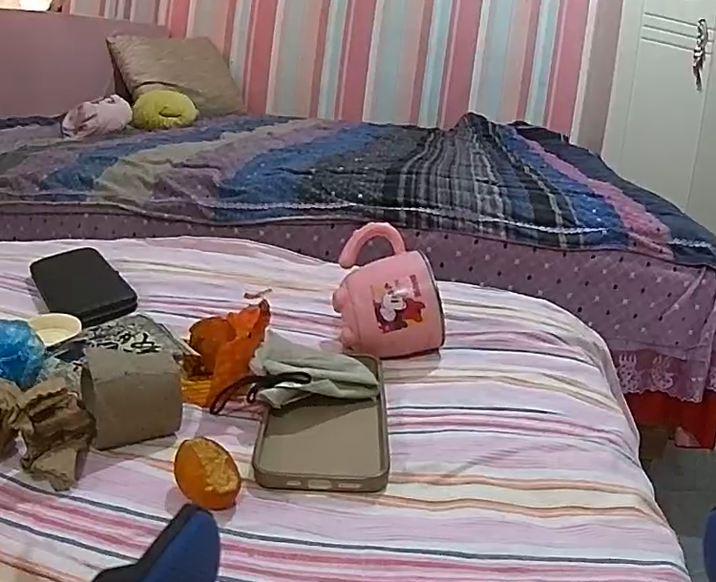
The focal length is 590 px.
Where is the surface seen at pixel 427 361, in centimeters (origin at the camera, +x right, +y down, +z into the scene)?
(5.2, 5.3, 44.2)

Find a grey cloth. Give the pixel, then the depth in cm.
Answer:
[320, 369], 36.8 cm

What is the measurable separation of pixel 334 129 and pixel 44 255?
5.346 ft

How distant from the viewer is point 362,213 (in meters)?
1.027

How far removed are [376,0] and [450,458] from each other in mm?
2879

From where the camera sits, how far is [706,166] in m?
2.076

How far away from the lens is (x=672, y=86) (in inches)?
79.29

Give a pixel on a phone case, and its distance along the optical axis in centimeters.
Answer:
[324,435], 34.3 centimeters

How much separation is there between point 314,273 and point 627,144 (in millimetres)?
1984

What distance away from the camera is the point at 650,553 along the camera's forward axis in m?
0.248

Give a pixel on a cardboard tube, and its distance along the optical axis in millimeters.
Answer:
(132, 394), 313 millimeters

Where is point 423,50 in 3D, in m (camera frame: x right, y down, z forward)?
(0.292, -1.212, 2.772)

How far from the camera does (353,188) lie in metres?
1.094

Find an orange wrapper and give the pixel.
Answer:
[232,340]

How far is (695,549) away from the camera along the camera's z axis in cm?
86.7

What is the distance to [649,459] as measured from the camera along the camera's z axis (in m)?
1.080

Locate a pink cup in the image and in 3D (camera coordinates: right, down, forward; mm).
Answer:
[389, 297], at (23, 4, 426)

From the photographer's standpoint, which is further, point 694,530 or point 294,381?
point 694,530

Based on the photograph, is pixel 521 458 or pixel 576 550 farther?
pixel 521 458

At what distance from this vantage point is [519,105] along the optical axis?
2.757 meters

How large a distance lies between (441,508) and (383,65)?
284.1cm

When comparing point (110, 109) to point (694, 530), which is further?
point (110, 109)
